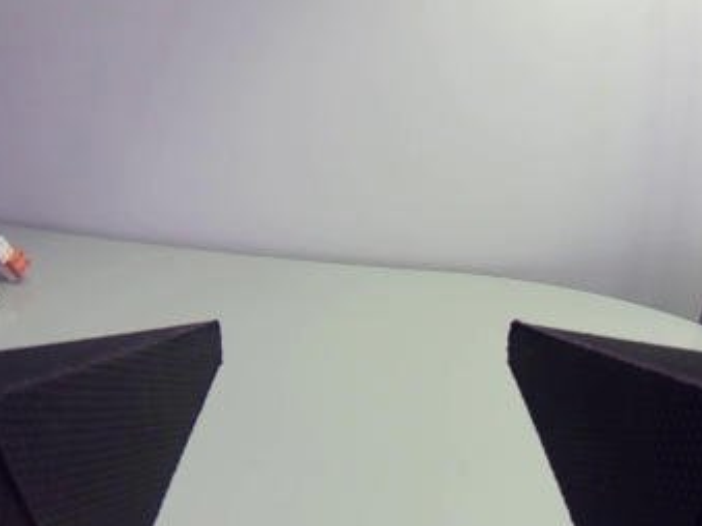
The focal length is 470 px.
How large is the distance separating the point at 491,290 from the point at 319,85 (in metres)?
0.428

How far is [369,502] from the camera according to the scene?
0.297 meters

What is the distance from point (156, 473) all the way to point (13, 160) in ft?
3.418

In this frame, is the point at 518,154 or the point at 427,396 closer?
the point at 427,396

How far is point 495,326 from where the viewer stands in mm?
580

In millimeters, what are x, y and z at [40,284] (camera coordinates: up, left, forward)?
(-43, 451, 580)

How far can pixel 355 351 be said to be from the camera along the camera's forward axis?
1.664ft

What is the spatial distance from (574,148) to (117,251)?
0.816 m

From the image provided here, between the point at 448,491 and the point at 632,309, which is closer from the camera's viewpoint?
the point at 448,491

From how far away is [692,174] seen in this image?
717mm

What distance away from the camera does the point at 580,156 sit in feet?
2.399

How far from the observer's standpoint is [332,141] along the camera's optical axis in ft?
2.490

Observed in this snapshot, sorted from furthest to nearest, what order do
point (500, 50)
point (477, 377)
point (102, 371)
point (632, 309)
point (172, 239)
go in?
point (172, 239) → point (500, 50) → point (632, 309) → point (477, 377) → point (102, 371)

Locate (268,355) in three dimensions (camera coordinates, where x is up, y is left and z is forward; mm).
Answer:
(-98, 87, 486)

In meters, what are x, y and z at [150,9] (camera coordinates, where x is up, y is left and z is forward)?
(0.445, 0.370, 0.706)

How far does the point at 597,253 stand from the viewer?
2.564ft

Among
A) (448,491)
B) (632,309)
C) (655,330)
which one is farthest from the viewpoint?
(632,309)

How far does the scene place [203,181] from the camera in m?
0.796

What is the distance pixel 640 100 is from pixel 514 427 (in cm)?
64.6

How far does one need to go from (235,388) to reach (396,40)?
58.0 cm

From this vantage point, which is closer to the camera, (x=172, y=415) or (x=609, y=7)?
(x=172, y=415)

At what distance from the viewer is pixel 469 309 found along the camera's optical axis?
0.634 meters

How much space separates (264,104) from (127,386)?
0.742 metres
